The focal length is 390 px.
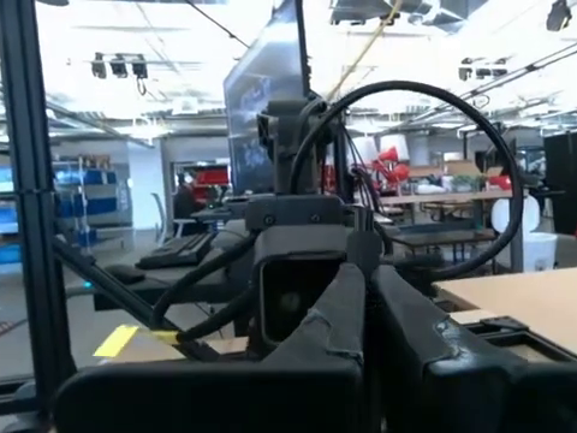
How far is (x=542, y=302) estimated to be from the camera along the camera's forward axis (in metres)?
0.838

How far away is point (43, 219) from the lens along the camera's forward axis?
0.560 meters

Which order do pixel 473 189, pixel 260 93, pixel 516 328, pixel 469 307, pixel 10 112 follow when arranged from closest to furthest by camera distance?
1. pixel 10 112
2. pixel 516 328
3. pixel 469 307
4. pixel 260 93
5. pixel 473 189

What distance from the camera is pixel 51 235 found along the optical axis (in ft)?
1.842

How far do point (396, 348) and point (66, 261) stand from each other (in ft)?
1.937

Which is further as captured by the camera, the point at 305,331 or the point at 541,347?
the point at 541,347

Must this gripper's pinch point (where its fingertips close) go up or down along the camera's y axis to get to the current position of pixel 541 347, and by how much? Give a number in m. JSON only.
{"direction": "down", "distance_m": 0.192}

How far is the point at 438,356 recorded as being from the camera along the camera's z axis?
0.189 ft

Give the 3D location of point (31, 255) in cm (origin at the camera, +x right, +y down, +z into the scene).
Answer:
(-34.0, 5.2, 55.7)

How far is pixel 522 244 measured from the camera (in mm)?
2836

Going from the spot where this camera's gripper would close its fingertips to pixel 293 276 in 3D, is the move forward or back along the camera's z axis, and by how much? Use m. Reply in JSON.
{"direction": "forward", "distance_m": 0.072}

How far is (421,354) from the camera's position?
6.0cm

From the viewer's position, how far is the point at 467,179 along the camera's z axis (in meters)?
2.817

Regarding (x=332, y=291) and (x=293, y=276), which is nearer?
(x=332, y=291)

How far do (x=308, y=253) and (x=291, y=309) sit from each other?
29mm

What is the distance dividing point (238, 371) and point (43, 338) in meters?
0.640

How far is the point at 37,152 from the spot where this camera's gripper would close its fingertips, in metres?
0.582

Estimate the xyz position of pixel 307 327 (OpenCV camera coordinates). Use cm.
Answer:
(0.4, 2.0, 7.0)

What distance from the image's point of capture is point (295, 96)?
2.962 feet

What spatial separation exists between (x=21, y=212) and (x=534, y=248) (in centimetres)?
344.3

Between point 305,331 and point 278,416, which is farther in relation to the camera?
point 305,331

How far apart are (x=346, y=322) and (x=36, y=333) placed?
0.619 m

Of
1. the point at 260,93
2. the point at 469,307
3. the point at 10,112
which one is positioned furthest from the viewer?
the point at 260,93

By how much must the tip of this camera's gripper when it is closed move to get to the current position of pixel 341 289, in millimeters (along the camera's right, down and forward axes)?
(-11, -3, -21)

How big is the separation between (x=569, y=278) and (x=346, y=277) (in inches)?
48.25

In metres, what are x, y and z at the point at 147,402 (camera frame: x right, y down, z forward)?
(-0.013, 0.017, 0.037)

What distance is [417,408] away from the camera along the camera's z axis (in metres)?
0.062
